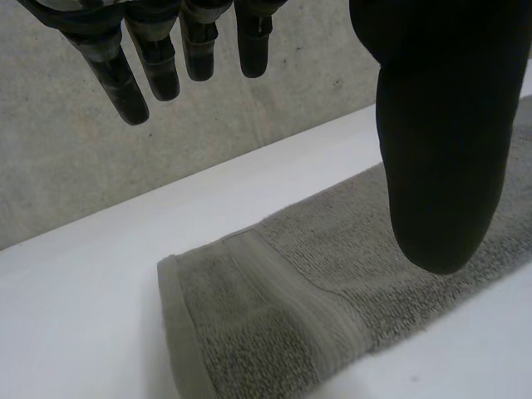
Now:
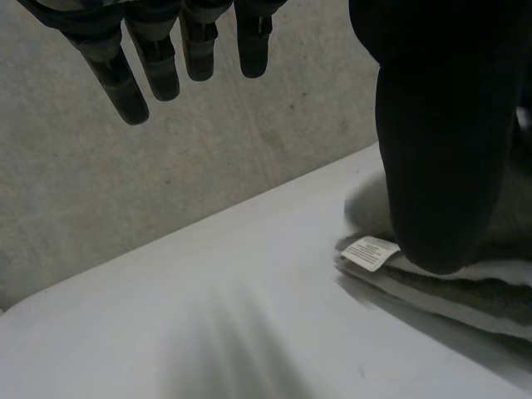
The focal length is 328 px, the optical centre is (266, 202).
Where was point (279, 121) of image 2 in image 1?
[270, 76]
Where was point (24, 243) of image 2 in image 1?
out of view
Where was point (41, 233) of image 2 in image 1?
[13, 183]
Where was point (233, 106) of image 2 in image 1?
[222, 57]
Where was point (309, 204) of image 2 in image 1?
[299, 162]
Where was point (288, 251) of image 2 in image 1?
[275, 205]
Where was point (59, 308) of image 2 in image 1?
[34, 261]
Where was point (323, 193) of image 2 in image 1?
[313, 151]
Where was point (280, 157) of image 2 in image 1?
[270, 115]
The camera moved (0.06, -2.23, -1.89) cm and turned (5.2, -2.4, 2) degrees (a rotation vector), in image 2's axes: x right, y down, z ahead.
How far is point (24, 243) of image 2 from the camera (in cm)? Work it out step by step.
In image 1: out of view, so can't triangulate
Depth ≈ 59.1 cm
